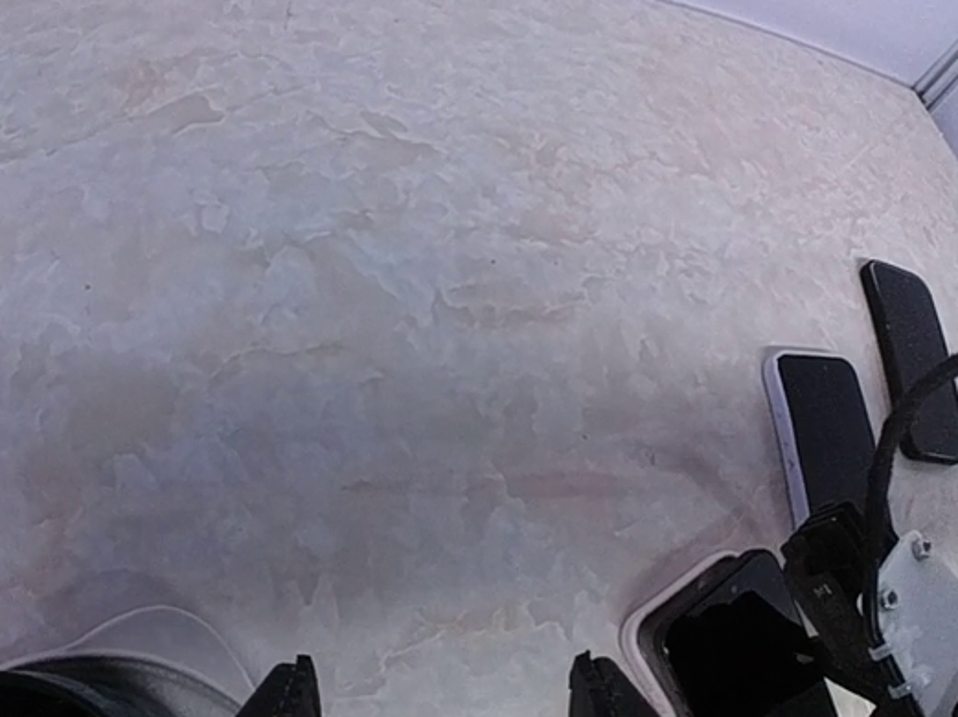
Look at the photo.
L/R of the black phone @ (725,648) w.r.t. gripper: right
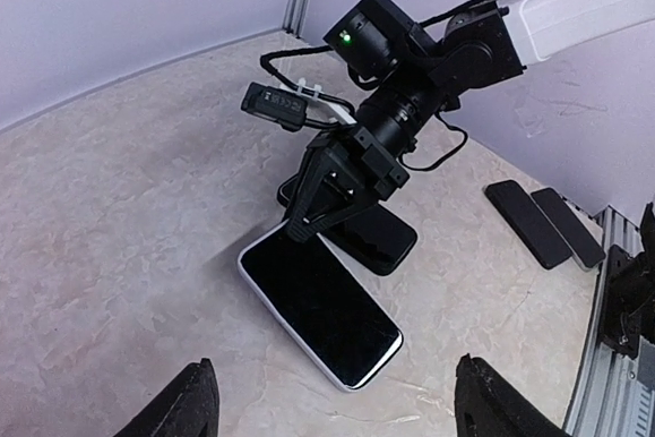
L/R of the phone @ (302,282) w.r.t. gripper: left
